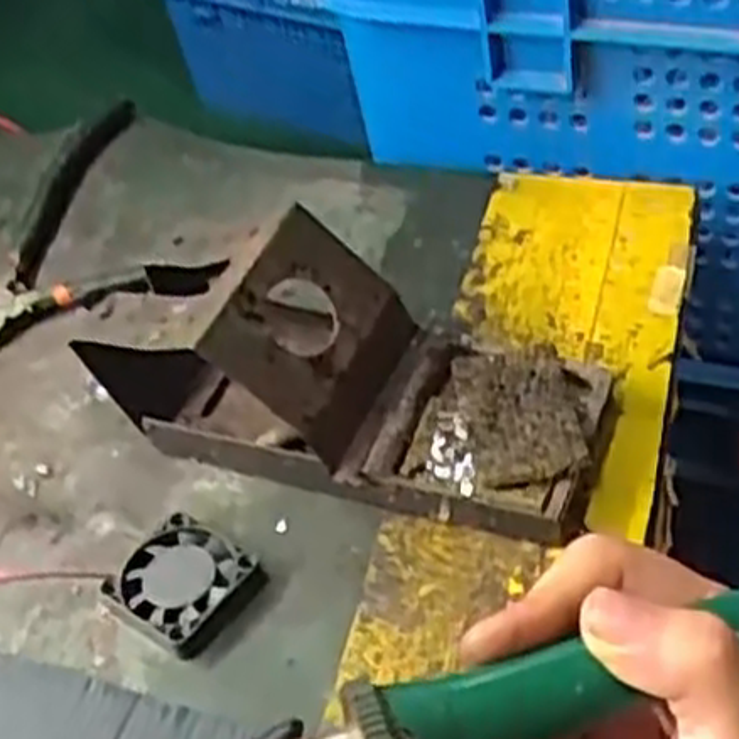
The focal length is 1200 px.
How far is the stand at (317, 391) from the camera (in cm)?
42.5
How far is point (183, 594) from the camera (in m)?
0.401
